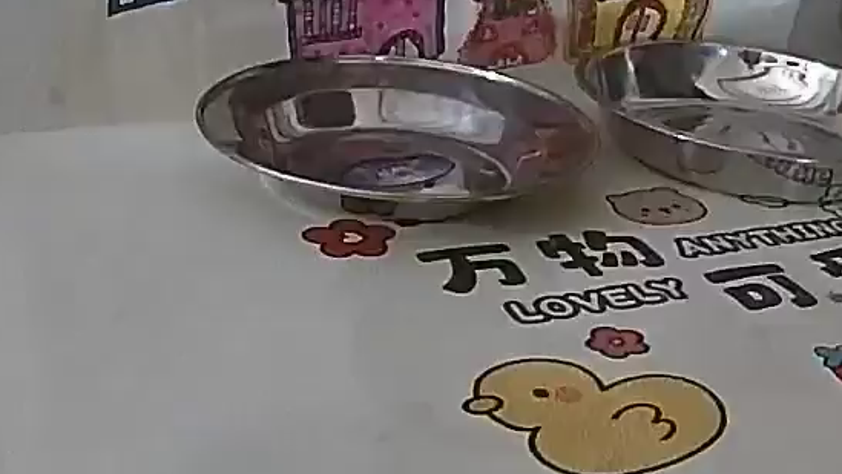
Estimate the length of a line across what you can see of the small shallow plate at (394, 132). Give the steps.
Real span ≈ 15.7 cm
Edge pixels: (196, 106), (583, 167)
Span in the image = √((583 − 196)² + (167 − 106)²) = 392 px
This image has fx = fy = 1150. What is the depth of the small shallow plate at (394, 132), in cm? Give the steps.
Distance from the camera = focal length × real span / span in the image = 1150 × 15.7 / 392 = 46.1 cm
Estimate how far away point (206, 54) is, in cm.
50.2
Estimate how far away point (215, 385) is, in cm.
32.4
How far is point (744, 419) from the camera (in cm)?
32.5
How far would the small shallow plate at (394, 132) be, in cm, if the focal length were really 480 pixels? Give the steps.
Distance from the camera = focal length × real span / span in the image = 480 × 15.7 / 392 = 19.2 cm
